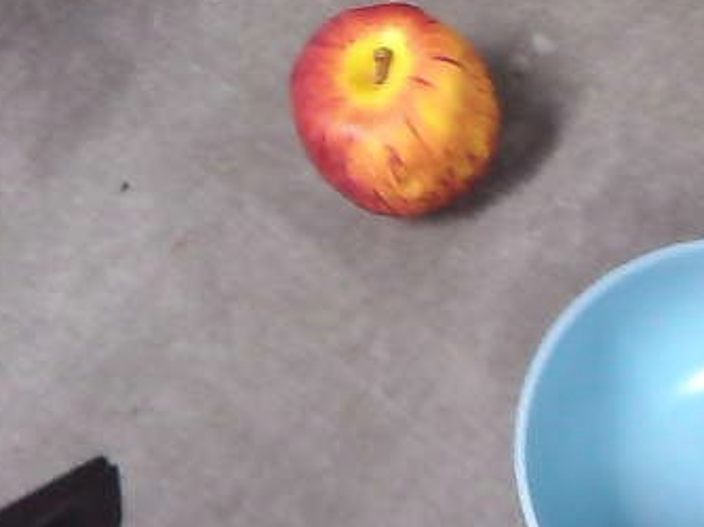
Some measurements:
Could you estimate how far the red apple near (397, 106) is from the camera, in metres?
0.319
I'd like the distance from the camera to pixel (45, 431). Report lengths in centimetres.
38.6
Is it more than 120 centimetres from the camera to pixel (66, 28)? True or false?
false
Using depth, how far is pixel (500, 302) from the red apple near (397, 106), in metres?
0.081
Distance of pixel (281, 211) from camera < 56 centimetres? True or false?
true
